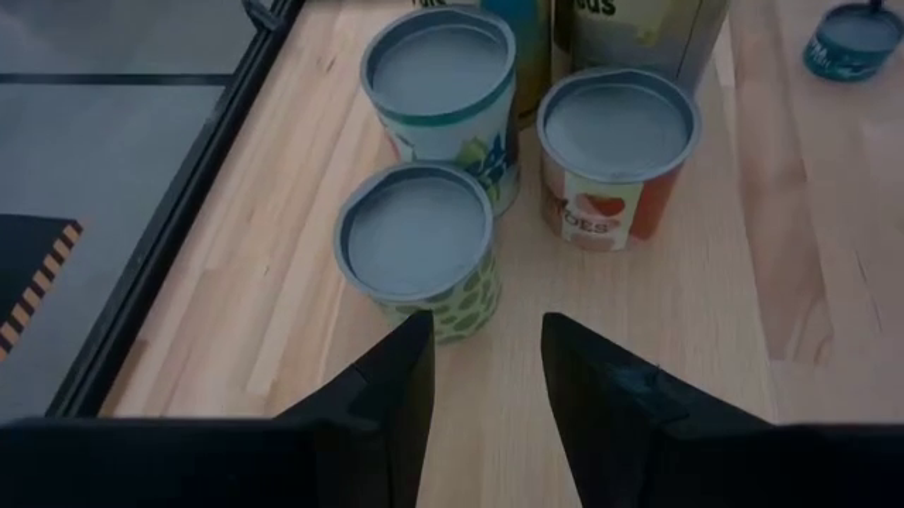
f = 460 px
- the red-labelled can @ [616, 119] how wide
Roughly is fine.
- I'd estimate 5 centimetres.
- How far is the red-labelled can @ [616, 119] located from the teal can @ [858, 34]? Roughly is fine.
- Estimated: 38 centimetres.
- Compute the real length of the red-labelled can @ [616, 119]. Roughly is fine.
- I'd guess 8 centimetres.
